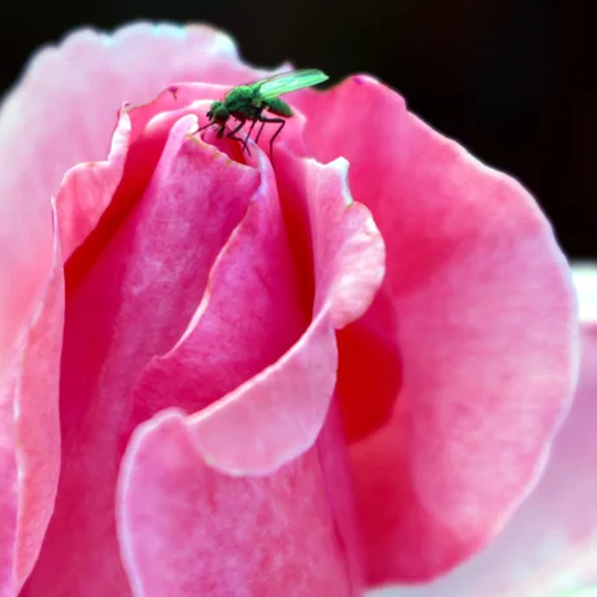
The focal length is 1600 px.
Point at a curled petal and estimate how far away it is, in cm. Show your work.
Position in the image: (451, 335)
Endpoints: (391, 92), (471, 551)
Size in the image = √((471 - 391)² + (551 - 92)²) = 466 px
True size ≈ 3.4 cm
Distance from the camera = focal length · true size / size in the image = 1600 · 3.4 / 466 = 11.7 cm
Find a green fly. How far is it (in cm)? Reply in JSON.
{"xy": [259, 105], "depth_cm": 11.0}
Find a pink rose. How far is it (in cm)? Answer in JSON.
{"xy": [237, 343], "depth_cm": 10.2}
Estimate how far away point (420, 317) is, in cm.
11.7
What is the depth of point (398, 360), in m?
0.120
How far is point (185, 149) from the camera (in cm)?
10.5
